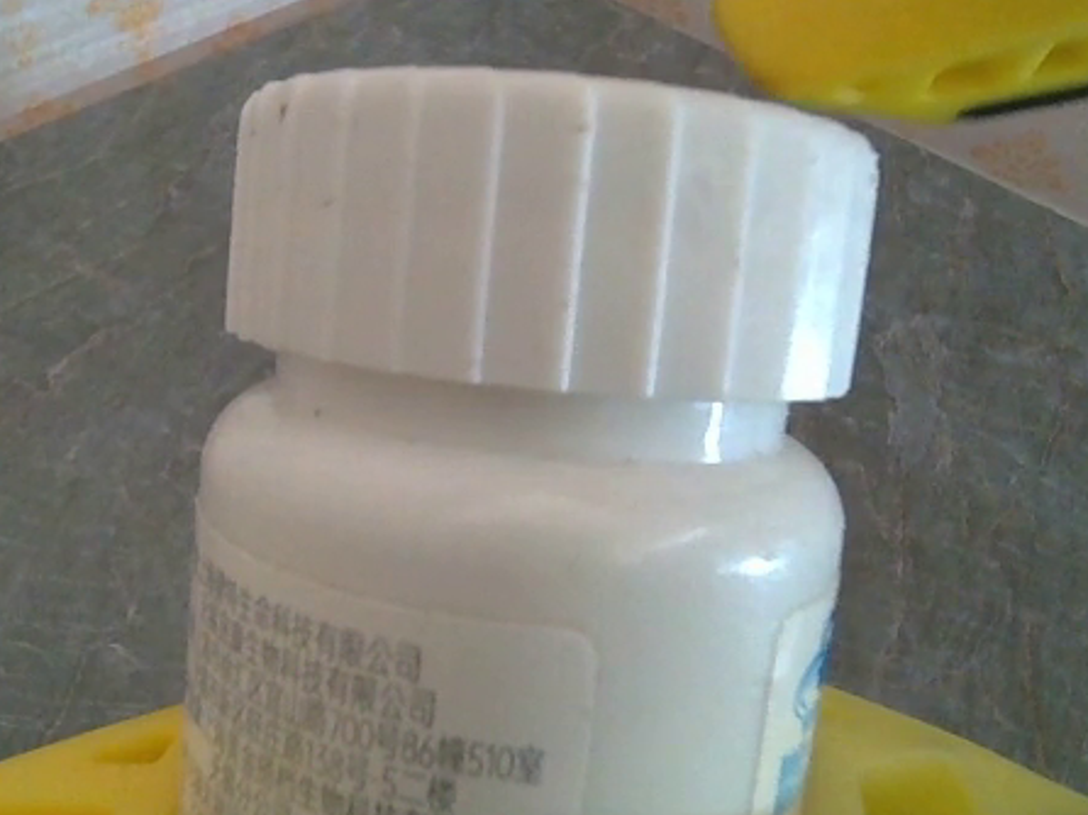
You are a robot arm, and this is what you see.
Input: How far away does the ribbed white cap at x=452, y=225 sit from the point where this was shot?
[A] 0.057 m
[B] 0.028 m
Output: A
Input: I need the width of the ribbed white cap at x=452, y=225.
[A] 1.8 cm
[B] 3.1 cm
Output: A
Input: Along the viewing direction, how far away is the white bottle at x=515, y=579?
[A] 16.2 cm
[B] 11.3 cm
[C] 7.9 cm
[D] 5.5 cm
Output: D
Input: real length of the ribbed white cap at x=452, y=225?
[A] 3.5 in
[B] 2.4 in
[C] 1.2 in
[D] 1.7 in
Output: D
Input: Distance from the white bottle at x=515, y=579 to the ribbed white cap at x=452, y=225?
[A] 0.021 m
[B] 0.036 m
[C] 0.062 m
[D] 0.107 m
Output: A
